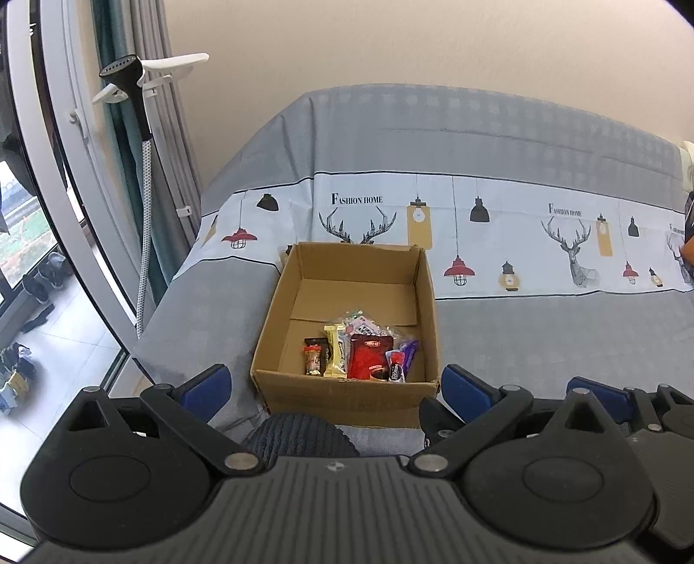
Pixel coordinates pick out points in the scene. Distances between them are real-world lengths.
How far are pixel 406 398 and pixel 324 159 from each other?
0.629m

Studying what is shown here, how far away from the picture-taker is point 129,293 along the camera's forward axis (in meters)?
1.123

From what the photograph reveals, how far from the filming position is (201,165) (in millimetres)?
1120

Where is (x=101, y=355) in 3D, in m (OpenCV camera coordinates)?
(-1.235, 0.337, 1.300)

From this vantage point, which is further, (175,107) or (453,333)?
(175,107)

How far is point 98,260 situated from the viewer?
39.52 inches

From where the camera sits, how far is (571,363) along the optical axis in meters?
0.559

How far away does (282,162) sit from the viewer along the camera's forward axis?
841mm

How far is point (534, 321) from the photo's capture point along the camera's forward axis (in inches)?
26.19

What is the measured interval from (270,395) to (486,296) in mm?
556

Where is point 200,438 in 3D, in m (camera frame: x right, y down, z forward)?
(-0.034, 0.035, 0.066)

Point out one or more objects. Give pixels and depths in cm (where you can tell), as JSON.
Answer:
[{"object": "garment steamer", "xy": [130, 78], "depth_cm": 54.7}, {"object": "red pouch", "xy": [368, 360], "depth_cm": 55.7}, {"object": "open cardboard box", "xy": [347, 395], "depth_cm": 45.7}, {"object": "clear packet", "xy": [360, 323]}, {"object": "purple wrapper", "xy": [408, 353], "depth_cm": 57.3}, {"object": "yellow bar", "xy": [336, 355], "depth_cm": 56.2}]

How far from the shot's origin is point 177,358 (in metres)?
0.439

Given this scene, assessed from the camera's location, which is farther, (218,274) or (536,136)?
(536,136)

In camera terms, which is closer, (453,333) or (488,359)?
(488,359)

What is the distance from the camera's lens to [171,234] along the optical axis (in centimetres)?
98.2

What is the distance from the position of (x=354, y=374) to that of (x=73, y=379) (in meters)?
1.580

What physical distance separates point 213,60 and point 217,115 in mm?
211
